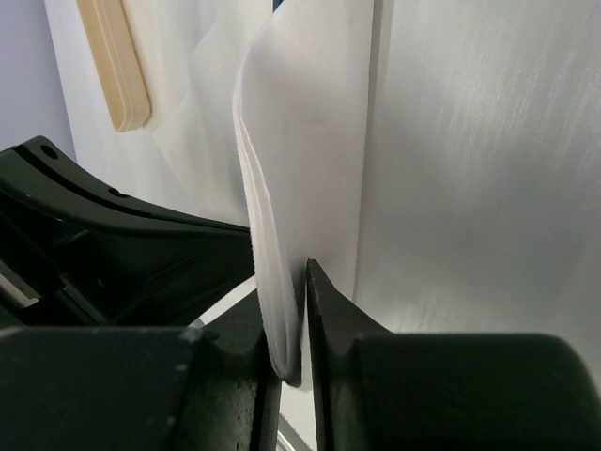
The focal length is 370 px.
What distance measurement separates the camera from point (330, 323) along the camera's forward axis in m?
0.084

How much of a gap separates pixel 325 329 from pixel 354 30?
96mm

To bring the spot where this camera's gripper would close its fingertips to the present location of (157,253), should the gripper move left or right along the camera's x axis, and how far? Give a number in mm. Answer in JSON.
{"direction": "left", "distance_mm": 61}

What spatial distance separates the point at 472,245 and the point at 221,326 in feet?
0.266

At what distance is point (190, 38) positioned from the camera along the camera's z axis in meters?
0.221

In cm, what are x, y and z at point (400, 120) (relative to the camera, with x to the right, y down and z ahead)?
(3.3, -3.5, 12.4)

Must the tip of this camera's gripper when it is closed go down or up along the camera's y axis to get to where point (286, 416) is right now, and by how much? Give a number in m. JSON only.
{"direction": "down", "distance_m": 0.111}

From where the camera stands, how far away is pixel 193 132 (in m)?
0.246

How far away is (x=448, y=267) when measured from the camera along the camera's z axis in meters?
0.124

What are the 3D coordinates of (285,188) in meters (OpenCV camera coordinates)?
(-0.005, -0.011, 0.115)

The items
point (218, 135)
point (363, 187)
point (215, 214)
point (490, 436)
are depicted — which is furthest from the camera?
point (215, 214)

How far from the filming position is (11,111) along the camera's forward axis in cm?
57.0

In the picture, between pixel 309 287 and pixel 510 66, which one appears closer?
pixel 510 66

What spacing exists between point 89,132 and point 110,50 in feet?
0.853

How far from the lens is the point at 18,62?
553mm

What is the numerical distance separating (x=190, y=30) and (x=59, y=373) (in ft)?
0.763

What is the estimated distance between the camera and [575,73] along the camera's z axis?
0.282 ft

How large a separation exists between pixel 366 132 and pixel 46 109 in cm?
65.8

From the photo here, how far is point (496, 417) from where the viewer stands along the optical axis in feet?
0.095

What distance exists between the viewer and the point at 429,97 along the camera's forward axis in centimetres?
11.5

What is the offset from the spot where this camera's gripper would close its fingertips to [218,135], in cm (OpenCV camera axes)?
(-4.7, -7.2, 7.2)

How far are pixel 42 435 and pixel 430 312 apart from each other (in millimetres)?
127

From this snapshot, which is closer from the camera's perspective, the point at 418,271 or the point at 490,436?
the point at 490,436

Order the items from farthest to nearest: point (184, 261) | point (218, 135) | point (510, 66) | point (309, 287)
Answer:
1. point (218, 135)
2. point (184, 261)
3. point (309, 287)
4. point (510, 66)

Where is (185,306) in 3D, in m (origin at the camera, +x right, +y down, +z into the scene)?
(-0.055, 0.039, 0.175)

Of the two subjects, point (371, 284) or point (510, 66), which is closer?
point (510, 66)

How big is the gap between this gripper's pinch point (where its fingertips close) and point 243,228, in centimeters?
4.5
